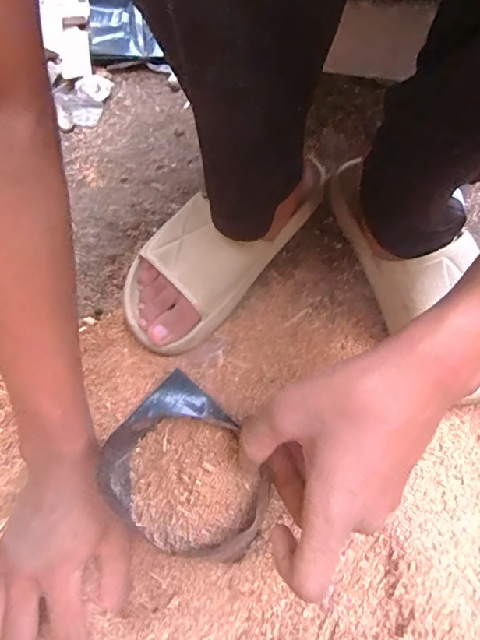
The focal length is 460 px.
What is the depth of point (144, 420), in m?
0.29
